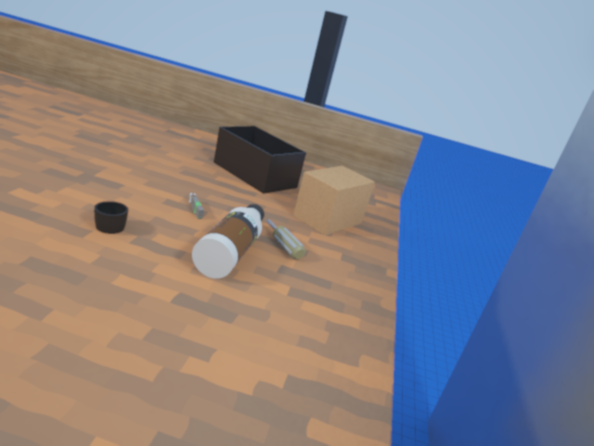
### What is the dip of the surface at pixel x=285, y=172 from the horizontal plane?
roughly 90°

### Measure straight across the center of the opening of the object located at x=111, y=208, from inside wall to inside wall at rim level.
roughly 3.5 cm

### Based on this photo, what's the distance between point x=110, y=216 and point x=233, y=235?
roughly 15.9 cm

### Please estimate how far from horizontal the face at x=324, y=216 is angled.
roughly 90°

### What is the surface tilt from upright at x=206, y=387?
roughly 90°

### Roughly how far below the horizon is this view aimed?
roughly 25°

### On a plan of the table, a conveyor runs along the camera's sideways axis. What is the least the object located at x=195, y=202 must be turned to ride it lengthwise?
roughly 65°

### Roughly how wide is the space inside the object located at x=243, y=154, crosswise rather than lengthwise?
roughly 8.7 cm

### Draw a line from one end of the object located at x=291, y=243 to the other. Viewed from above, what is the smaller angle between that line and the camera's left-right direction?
roughly 59°

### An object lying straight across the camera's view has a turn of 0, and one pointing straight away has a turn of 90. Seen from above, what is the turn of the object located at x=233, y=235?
roughly 75°

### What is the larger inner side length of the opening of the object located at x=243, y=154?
roughly 14.4 cm

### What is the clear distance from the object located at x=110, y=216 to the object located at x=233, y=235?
roughly 10.9 cm

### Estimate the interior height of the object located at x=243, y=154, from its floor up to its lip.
roughly 7.1 cm

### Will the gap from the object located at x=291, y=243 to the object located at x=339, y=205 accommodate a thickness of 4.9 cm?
yep

